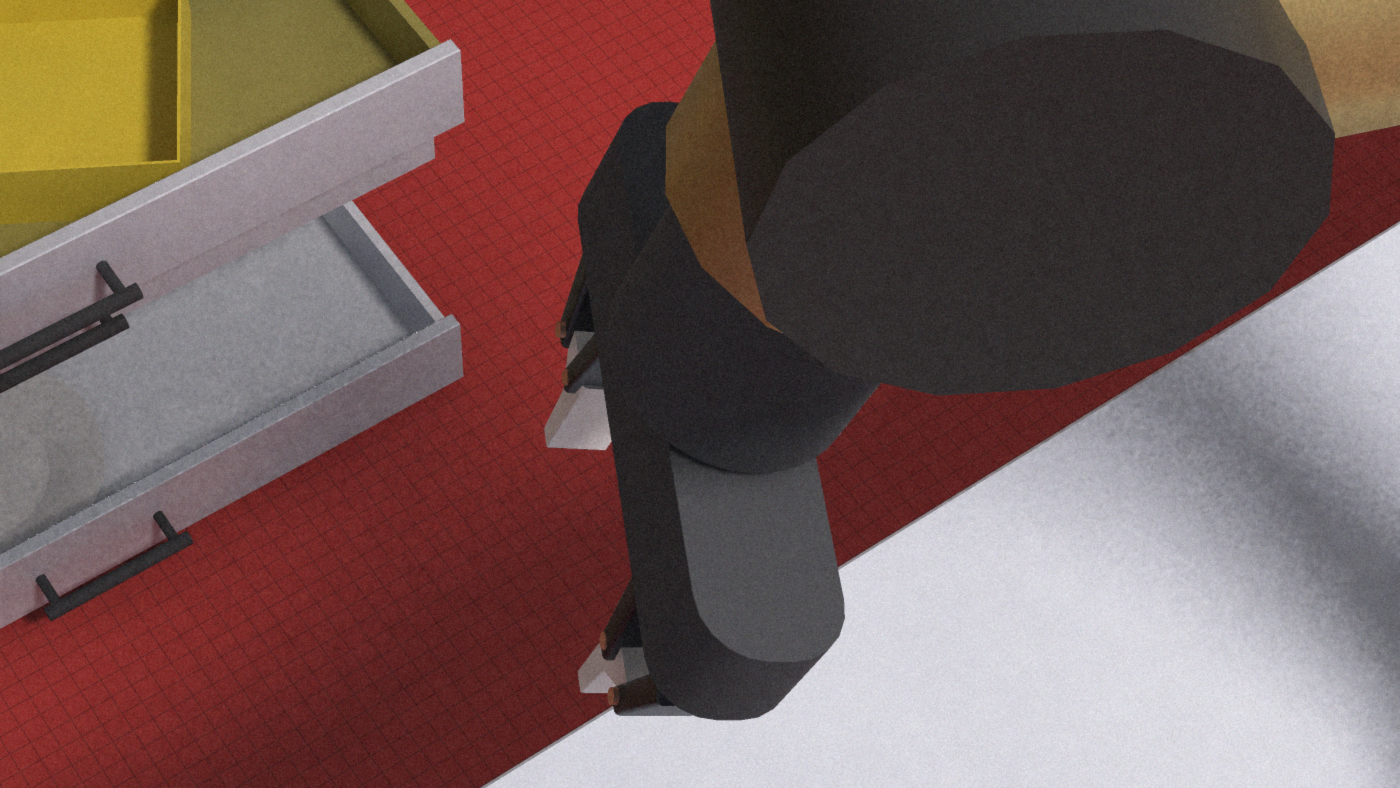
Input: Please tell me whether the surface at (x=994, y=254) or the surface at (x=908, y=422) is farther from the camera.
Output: surface at (x=908, y=422)
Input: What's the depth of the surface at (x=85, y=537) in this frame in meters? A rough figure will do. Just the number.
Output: 1.8
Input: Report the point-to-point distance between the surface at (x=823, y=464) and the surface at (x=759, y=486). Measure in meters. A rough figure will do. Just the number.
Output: 1.4
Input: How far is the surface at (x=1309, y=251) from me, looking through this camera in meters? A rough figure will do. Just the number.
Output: 2.1
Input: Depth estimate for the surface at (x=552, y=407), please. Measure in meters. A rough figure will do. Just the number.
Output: 1.9
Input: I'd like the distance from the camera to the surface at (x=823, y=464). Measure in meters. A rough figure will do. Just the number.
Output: 1.9
